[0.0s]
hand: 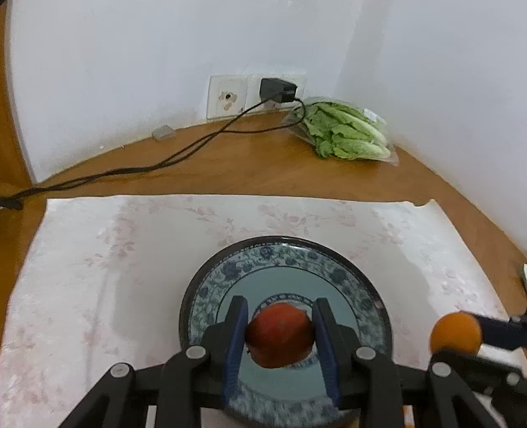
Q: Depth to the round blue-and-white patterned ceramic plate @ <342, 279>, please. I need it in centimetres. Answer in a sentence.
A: It's about 23.1 cm away.
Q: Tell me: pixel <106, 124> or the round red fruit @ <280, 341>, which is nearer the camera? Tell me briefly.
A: The round red fruit @ <280, 341>.
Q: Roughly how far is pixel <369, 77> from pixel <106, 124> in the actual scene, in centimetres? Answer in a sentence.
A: They're about 62.2 cm apart.
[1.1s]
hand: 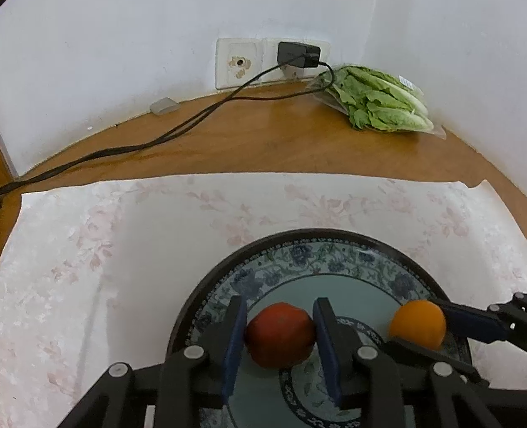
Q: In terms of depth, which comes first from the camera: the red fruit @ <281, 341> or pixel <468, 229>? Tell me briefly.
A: The red fruit @ <281, 341>.
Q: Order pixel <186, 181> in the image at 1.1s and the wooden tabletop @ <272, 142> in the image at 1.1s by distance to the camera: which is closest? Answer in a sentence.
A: Pixel <186, 181> in the image at 1.1s is closest.
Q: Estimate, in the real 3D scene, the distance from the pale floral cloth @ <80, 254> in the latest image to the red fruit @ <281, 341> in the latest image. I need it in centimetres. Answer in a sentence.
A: They're about 15.2 cm apart.
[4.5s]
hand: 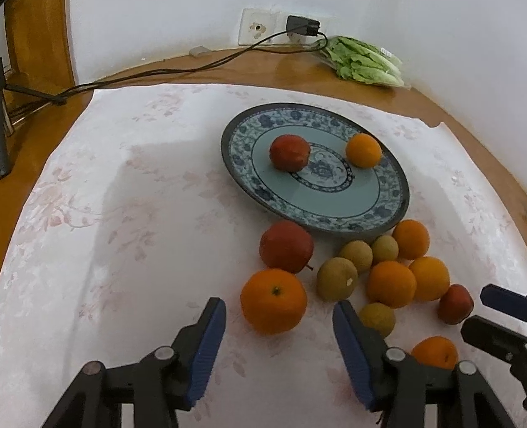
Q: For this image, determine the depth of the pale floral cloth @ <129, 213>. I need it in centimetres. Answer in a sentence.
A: Its depth is about 16.9 cm.
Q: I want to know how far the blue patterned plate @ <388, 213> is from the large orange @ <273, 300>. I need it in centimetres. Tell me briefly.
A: Estimated: 13.4 cm.
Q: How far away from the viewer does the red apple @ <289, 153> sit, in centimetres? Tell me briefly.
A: Somewhere near 19.7 cm.
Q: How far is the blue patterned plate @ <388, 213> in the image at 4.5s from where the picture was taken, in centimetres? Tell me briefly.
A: Looks like 19.8 cm.
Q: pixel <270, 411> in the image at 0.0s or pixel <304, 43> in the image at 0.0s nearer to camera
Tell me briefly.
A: pixel <270, 411> in the image at 0.0s
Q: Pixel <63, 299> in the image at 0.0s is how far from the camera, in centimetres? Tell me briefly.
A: 16.7 cm.
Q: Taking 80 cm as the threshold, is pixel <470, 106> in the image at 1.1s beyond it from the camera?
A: No
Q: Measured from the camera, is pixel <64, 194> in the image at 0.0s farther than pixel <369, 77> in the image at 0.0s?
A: No
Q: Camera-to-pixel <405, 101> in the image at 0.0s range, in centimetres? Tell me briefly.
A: Roughly 53.7 cm from the viewpoint.
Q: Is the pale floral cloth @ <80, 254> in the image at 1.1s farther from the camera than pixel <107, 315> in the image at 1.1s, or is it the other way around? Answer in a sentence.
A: The pale floral cloth @ <80, 254> in the image at 1.1s is further.
